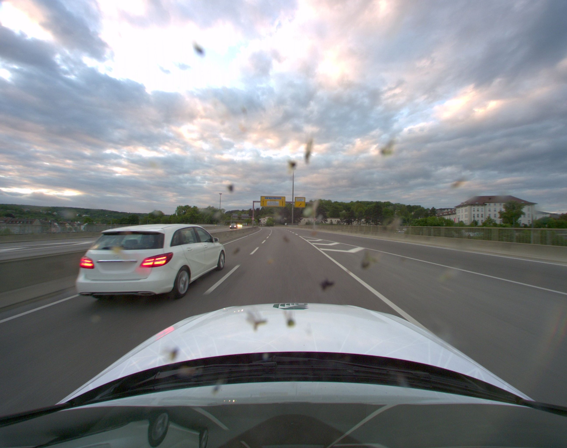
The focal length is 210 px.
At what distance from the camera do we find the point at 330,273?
21.4 feet

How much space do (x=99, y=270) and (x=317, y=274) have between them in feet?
16.2

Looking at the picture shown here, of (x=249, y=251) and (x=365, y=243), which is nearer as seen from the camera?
(x=249, y=251)

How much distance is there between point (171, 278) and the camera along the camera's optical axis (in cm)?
403

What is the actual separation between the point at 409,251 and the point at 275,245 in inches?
312

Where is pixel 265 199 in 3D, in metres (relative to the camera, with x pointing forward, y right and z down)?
(49.10, -5.07, -5.40)

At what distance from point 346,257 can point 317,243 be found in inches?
258

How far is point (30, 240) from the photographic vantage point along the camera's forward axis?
22.7 ft

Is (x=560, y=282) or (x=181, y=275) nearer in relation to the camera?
(x=181, y=275)

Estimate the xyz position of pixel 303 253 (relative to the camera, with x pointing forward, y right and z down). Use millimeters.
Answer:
(10848, 801, 1549)

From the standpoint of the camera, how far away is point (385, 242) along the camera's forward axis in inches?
648

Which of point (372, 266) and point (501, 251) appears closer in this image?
point (372, 266)

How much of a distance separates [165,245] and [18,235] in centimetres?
672

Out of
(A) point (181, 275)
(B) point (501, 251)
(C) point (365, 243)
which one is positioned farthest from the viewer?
(C) point (365, 243)

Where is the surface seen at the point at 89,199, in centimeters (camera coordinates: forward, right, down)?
(306, -286, -34)

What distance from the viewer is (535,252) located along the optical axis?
29.4 ft

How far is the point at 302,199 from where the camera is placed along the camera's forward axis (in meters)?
49.7

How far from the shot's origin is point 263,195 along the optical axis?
49.0 metres

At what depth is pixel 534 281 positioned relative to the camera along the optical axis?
543cm

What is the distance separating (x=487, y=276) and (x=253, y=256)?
27.6ft

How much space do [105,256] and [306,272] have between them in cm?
490

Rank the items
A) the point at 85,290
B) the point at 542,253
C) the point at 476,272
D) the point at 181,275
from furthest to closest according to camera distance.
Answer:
the point at 542,253 → the point at 476,272 → the point at 181,275 → the point at 85,290

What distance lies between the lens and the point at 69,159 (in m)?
3.10
